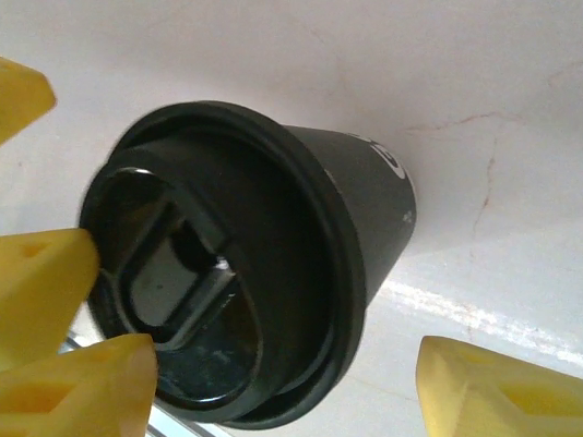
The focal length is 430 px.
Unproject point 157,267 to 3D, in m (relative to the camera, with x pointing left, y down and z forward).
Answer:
(0.034, 0.013, 0.109)

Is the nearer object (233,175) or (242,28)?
(233,175)

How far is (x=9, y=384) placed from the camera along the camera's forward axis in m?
0.07

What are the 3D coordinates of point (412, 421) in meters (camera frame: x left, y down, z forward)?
(-0.059, 0.099, 0.214)

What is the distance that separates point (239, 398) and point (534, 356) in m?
0.14

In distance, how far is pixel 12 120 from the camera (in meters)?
0.17

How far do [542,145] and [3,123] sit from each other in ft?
0.70

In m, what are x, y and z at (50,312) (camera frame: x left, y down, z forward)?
(0.057, 0.022, 0.101)

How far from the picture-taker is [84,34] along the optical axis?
281 millimetres

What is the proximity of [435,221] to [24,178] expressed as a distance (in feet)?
1.11

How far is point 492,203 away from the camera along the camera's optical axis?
0.572ft

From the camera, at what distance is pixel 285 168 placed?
0.10m

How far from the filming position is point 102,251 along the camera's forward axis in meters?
0.12

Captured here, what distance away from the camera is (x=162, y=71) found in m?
0.25

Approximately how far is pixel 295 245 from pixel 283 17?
0.15 meters

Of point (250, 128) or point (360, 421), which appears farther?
point (360, 421)

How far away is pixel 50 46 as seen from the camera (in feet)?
0.99

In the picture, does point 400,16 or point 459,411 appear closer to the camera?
point 459,411

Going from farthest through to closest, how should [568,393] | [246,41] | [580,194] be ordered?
[246,41] > [580,194] > [568,393]

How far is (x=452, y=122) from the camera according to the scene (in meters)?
0.17

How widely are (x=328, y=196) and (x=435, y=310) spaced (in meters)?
0.12

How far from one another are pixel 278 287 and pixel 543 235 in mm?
127

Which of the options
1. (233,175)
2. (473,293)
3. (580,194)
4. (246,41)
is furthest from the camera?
(246,41)
